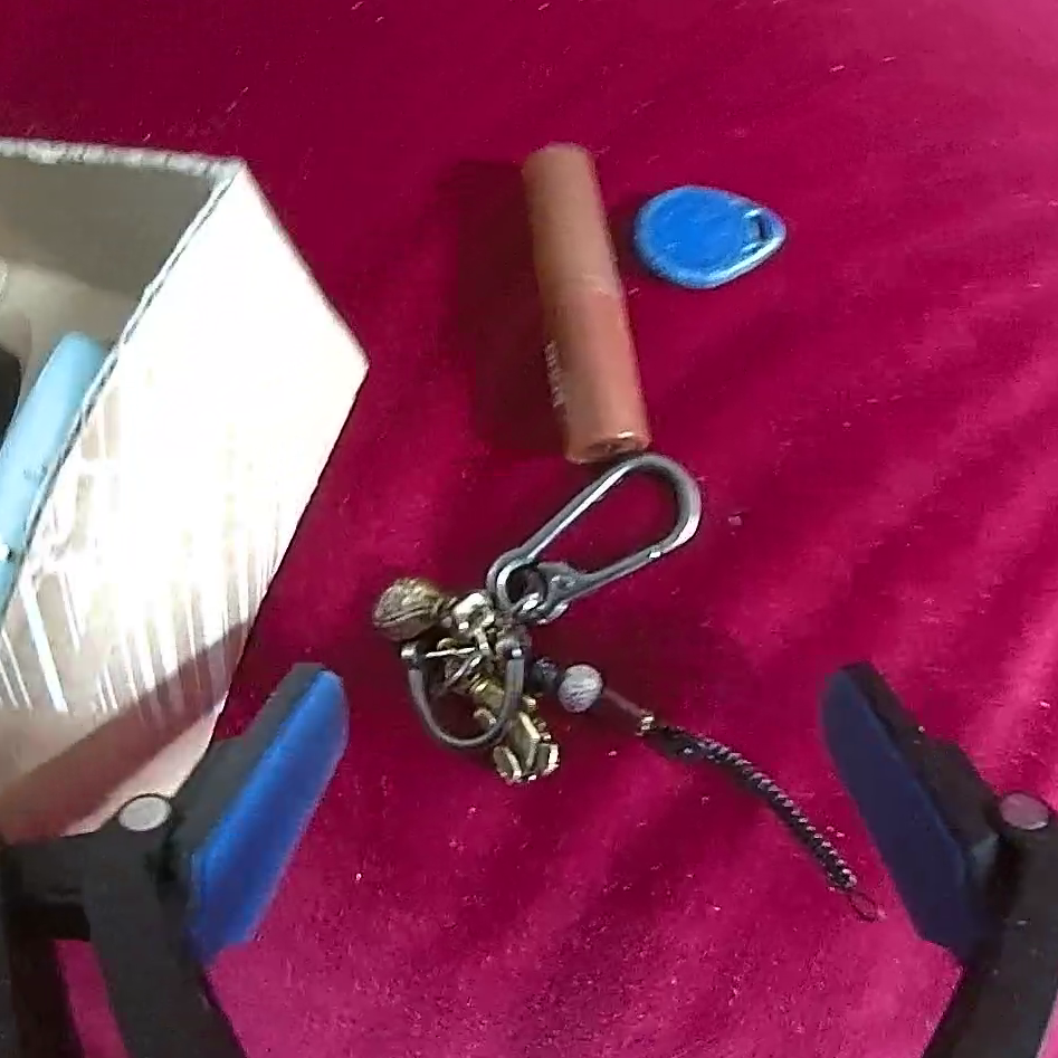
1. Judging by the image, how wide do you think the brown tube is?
Probably around 17 millimetres.
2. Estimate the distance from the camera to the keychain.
Maybe 124 millimetres.
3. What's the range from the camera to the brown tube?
The brown tube sits about 132 millimetres away.
